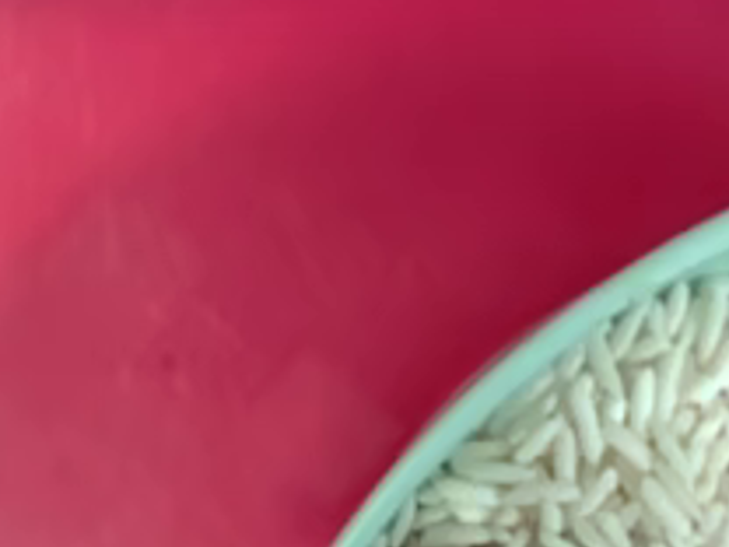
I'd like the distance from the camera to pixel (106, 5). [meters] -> 0.103
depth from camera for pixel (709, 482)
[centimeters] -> 10.1
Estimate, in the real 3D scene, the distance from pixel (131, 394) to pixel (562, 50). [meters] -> 0.051
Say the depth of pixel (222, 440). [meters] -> 0.111
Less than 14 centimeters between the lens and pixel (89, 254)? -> Yes.
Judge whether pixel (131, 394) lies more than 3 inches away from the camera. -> Yes.
